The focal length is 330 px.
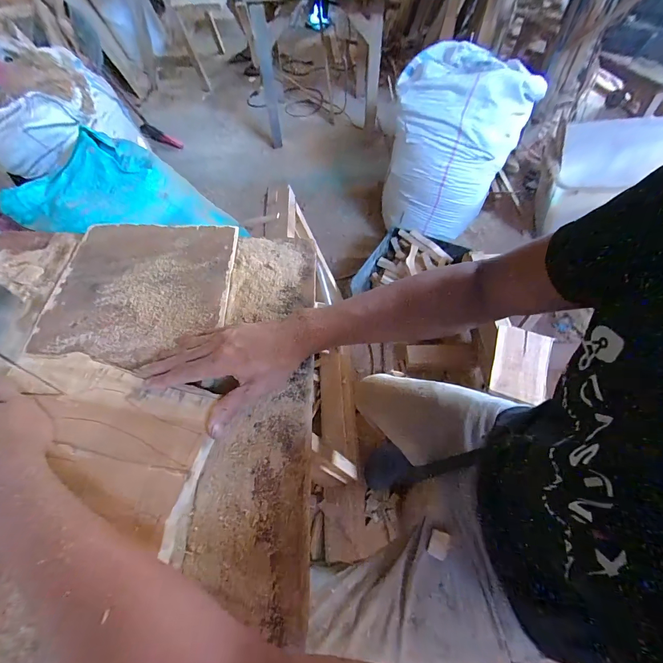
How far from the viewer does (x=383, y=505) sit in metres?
1.03

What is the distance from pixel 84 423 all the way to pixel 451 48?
148.6 centimetres

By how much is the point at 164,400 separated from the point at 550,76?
78.79 inches

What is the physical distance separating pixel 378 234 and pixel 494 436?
140.5 cm

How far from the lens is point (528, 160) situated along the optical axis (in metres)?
1.77

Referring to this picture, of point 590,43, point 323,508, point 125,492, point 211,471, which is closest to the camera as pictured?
point 125,492

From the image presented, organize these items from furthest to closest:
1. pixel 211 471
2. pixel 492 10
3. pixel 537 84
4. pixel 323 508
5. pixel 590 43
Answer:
pixel 492 10 > pixel 590 43 > pixel 537 84 > pixel 323 508 > pixel 211 471

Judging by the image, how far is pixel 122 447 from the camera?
0.33 metres

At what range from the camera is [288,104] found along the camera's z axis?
221.0cm

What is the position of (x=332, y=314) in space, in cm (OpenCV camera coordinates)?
(0.2, -2.0, 38.3)

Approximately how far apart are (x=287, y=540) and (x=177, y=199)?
47.08 inches

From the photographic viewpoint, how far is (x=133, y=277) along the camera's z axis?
1.578 ft

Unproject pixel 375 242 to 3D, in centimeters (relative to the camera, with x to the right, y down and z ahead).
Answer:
(23.1, -47.1, 176.3)

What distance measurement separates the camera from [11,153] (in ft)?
3.45

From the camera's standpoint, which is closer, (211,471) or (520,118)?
(211,471)

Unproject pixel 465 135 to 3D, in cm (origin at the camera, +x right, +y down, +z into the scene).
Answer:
(46.0, -67.4, 114.2)

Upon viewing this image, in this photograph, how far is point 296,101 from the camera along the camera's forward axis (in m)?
2.21

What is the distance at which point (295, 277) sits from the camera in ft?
1.66

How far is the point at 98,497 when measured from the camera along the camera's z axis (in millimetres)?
302

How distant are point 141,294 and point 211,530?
0.32 m

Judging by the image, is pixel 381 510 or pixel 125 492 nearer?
pixel 125 492

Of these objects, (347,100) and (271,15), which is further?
(347,100)

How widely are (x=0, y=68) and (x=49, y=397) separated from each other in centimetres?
145.9
